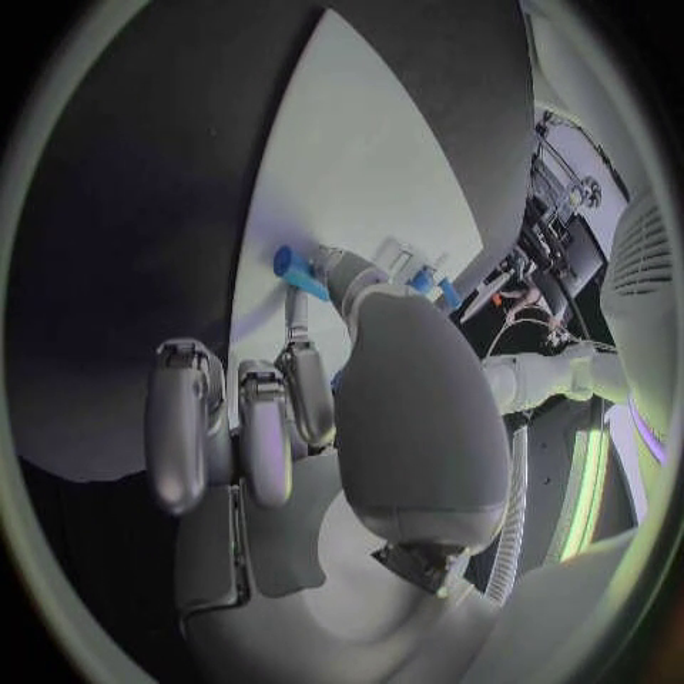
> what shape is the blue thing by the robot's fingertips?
a short cylinder
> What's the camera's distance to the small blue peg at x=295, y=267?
Approx. 0.102 metres
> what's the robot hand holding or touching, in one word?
cylinder
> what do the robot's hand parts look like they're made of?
they look like smooth grey plastic or metal.
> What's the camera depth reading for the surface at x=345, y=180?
Approx. 0.087 metres
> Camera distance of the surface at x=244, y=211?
Approx. 0.075 metres
